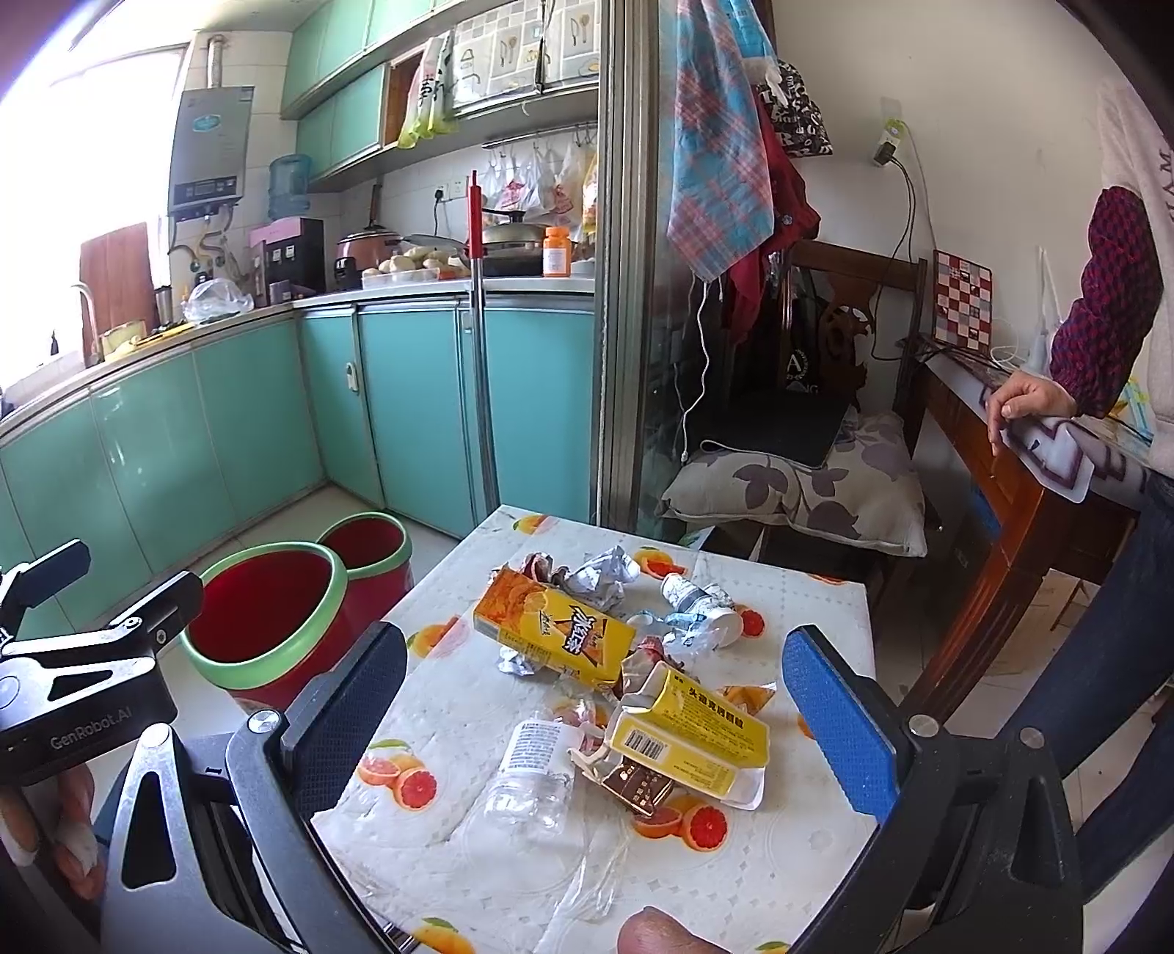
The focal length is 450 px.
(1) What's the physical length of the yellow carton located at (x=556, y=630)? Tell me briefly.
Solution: Measured along its longest side, the yellow carton located at (x=556, y=630) is about 13.0 cm.
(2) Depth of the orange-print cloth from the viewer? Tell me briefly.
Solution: Measured from the camera, the orange-print cloth is 24.6 cm away.
